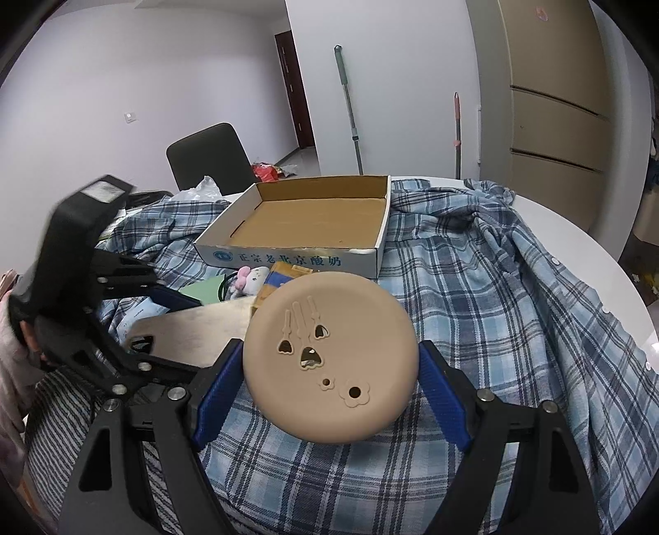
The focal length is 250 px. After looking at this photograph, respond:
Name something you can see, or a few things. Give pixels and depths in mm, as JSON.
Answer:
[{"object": "soft checked blue shirt", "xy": [494, 296], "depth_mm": 207}]

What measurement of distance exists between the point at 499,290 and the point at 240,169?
1200 millimetres

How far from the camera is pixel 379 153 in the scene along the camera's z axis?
128.1cm

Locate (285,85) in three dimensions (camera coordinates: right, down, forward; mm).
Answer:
(-696, -3056, 3212)

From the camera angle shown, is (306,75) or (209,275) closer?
(209,275)

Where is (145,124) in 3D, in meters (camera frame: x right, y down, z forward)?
(-1.409, -1.164, 1.304)

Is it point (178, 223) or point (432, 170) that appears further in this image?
point (432, 170)

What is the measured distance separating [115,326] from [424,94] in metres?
1.468

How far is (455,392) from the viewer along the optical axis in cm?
7.3

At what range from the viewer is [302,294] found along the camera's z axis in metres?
0.113

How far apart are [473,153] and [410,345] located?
144.5 centimetres

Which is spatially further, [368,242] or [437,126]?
[437,126]

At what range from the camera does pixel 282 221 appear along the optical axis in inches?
14.87

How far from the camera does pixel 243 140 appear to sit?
2.557 meters

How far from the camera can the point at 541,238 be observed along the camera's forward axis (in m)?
0.264

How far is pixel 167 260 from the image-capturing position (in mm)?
370

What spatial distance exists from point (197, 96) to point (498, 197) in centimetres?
260.8

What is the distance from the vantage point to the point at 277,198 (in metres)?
0.432
